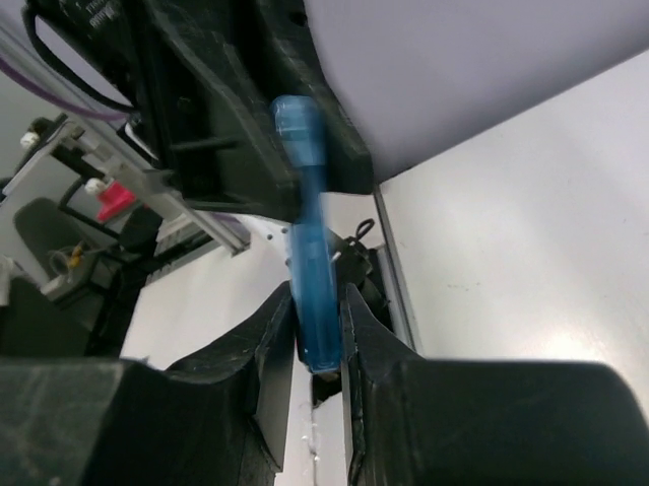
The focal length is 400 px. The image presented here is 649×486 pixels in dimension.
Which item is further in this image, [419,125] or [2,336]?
[2,336]

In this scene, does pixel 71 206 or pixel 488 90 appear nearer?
pixel 488 90

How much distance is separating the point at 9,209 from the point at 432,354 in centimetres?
256.0

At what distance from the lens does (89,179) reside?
1257mm

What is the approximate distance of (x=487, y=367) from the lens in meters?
0.033

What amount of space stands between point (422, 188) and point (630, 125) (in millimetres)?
287

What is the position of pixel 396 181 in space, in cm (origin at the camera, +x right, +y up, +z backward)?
(12.6, 10.8, -69.1)

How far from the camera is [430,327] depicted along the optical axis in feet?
1.612

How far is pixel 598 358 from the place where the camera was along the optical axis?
0.373 metres

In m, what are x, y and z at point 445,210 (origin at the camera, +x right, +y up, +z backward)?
(0.181, 0.049, -0.591)

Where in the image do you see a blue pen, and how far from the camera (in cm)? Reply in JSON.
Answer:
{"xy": [308, 253], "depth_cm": 12.1}

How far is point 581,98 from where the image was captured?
0.578 metres

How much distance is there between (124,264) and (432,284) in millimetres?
2315

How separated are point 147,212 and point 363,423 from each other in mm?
1653

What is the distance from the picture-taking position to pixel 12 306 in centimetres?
149.6

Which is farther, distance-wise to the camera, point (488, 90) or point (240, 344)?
point (488, 90)

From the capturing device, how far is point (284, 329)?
96 millimetres

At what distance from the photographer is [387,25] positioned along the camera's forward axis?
0.568 m
